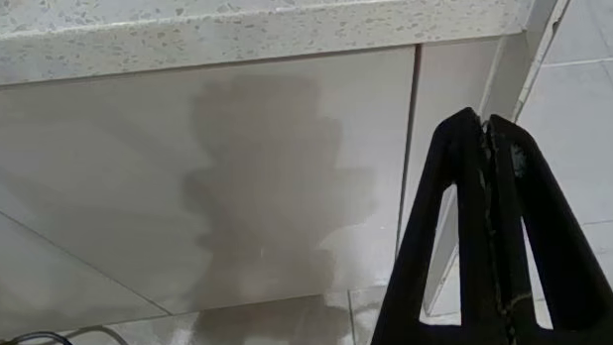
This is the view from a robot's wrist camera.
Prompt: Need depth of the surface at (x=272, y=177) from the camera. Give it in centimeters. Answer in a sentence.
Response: The z-distance from the camera to the surface at (x=272, y=177) is 55.1 centimeters.

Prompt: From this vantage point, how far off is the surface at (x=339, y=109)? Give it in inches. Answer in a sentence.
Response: The surface at (x=339, y=109) is at a depth of 17.6 inches.

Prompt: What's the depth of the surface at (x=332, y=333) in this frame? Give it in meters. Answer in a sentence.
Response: The z-distance from the camera to the surface at (x=332, y=333) is 1.032 meters.

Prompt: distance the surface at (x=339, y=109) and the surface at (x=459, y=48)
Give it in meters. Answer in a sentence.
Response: As the crow flies, the surface at (x=339, y=109) to the surface at (x=459, y=48) is 0.105 meters.

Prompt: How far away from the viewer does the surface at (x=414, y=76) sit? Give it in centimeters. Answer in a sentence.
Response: The z-distance from the camera to the surface at (x=414, y=76) is 40.4 centimeters.

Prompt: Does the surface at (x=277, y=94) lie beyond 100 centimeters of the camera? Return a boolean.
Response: False

